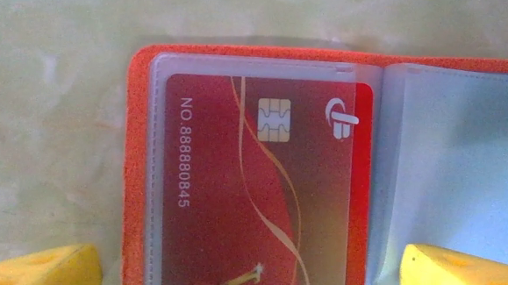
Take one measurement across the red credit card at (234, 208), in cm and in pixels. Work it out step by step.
Actual size ≈ 5.4 cm
Opposite edges: (162, 207), (366, 212)
Apparent size = √((366 − 162)² + (212 − 207)²) = 204 px
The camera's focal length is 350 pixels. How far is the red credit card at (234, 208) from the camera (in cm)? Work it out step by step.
Distance from the camera = focal length × actual size / apparent size = 350 × 5.4 / 204 = 9.3 cm
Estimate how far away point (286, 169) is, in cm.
8.9
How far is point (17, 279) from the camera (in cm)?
6.9
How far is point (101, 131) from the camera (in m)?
0.094
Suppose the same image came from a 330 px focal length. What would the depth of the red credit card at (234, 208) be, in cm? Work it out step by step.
Distance from the camera = focal length × actual size / apparent size = 330 × 5.4 / 204 = 8.7 cm
